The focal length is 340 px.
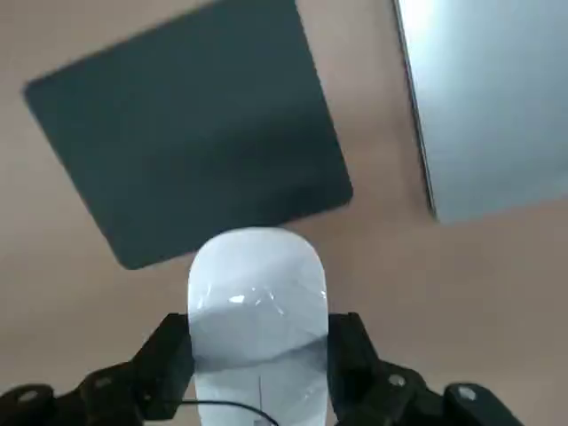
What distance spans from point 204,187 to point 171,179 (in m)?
0.026

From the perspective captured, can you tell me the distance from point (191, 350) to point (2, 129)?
9.90 inches

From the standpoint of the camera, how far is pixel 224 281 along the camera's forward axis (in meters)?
0.126

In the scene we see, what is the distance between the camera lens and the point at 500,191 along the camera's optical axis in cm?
24.6

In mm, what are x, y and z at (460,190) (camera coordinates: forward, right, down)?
(247, 126, -19)

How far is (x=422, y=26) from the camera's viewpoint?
212 millimetres

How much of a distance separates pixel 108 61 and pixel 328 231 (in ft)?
0.661

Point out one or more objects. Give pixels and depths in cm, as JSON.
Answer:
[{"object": "laptop", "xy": [488, 98], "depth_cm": 22.4}, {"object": "mouse", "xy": [258, 311], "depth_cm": 12.6}]

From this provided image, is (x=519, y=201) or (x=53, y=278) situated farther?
(x=53, y=278)

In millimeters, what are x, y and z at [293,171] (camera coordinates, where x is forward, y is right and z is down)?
(259, 5, -34)

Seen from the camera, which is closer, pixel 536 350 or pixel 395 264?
pixel 395 264

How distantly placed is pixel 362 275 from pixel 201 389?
18.4 cm

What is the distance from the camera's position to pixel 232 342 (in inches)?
5.01

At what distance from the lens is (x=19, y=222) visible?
0.286 meters

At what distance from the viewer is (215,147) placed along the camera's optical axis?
25.6 cm

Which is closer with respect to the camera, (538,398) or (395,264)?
(395,264)

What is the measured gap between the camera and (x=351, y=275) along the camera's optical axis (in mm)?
287

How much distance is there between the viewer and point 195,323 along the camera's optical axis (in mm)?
127
